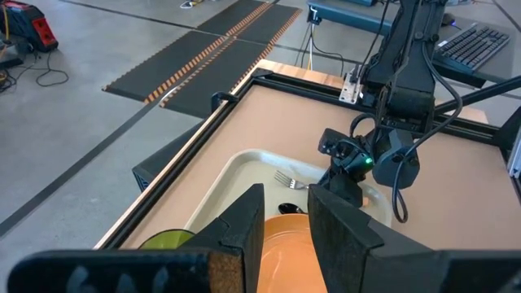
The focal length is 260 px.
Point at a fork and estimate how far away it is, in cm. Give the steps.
Pixel: (291, 183)
Endpoints: (274, 175), (303, 188)
Size in the image = √((303 − 274)² + (188 − 175)²) = 32 px
Physical size ≈ 7.2 cm
Depth = focal length × physical size / size in the image = 260 × 7.2 / 32 = 58.5 cm
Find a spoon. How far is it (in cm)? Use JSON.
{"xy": [288, 207], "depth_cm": 53.8}
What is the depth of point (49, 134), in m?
2.180
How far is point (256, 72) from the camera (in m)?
0.938
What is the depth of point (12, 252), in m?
1.476
